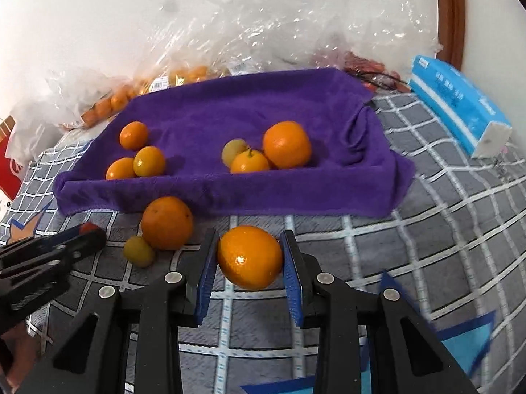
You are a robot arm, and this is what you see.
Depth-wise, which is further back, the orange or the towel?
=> towel
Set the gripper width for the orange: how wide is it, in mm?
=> 34
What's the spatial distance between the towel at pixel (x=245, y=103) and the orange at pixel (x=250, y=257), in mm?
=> 241
